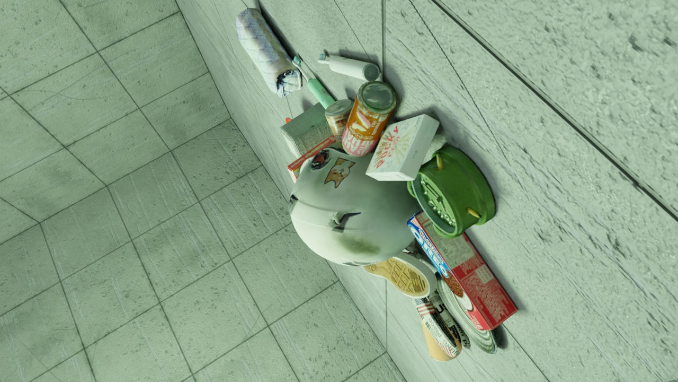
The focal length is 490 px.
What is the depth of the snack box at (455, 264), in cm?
76.4
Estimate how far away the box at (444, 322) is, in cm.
103.3
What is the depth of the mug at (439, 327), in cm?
111.7
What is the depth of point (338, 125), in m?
0.89
